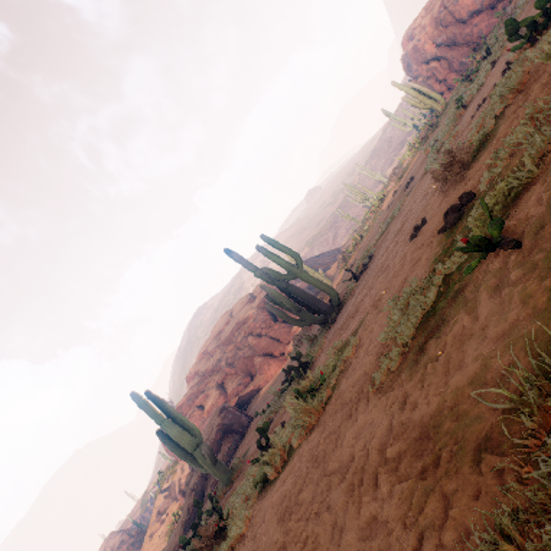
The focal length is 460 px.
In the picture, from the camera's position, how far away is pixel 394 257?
9.28 metres

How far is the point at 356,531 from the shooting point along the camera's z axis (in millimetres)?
3107

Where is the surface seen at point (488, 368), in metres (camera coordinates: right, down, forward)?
(1.10, 0.47, 2.69)

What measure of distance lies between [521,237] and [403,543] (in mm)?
2112

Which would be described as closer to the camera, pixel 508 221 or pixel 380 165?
pixel 508 221

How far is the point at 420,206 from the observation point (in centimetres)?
1017

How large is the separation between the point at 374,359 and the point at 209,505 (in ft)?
33.2

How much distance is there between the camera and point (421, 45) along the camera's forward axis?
3153 centimetres

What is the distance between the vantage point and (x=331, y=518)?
365cm

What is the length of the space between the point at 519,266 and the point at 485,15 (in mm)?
31413

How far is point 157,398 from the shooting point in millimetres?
13138

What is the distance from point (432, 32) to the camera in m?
30.7

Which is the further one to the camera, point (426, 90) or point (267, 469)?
point (426, 90)

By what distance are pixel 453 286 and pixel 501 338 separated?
1410 mm

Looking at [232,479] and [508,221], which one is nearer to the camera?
[508,221]

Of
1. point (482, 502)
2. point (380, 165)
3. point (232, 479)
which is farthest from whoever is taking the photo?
point (380, 165)

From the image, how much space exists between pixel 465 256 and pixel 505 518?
2981 mm

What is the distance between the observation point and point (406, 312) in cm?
508

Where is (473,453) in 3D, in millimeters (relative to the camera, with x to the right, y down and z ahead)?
(878, 793, 2344)

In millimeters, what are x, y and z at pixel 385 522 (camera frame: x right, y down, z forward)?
(582, 1351, 2820)

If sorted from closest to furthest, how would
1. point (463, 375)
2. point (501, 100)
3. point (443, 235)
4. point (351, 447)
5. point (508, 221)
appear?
point (463, 375)
point (508, 221)
point (351, 447)
point (443, 235)
point (501, 100)

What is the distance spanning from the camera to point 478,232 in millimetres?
4124

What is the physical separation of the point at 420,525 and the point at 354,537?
0.83m
